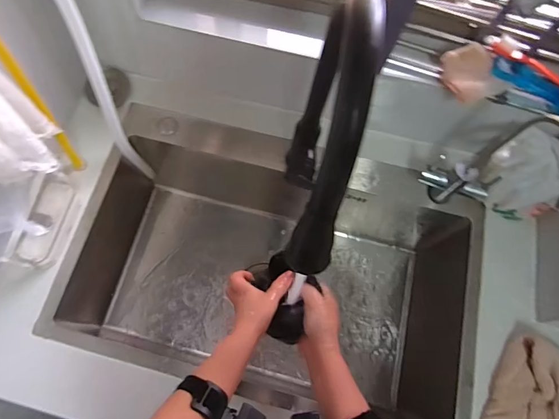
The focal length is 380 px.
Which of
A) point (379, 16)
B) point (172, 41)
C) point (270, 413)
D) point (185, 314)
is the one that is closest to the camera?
point (379, 16)

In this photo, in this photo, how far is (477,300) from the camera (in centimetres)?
63.0

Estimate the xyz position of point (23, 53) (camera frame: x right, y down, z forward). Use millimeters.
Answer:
(-350, -212, 497)

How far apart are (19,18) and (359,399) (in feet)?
2.064

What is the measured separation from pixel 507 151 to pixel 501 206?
116mm

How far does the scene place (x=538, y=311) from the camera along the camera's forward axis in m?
0.612

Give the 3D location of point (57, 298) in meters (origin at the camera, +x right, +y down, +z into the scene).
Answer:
(-0.346, 0.139, 0.552)

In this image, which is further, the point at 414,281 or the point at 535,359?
the point at 414,281

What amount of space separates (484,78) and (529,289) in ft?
1.079

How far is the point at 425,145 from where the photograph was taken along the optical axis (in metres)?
0.702

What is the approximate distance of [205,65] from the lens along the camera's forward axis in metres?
0.644

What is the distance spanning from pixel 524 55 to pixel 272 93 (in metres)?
0.359

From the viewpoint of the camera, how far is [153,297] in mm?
746

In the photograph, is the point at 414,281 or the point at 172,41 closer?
the point at 172,41

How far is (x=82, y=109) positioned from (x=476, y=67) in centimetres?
63.2

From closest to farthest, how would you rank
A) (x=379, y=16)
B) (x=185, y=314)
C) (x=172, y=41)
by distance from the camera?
(x=379, y=16)
(x=172, y=41)
(x=185, y=314)

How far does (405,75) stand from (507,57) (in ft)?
0.419

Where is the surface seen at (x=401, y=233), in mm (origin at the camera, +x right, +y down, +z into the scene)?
(236, 49, 781)

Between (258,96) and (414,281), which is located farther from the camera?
(414,281)

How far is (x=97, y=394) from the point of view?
0.500 metres

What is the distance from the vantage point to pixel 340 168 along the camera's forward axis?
0.310 metres

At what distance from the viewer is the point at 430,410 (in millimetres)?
594

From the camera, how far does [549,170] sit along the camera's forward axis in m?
0.592
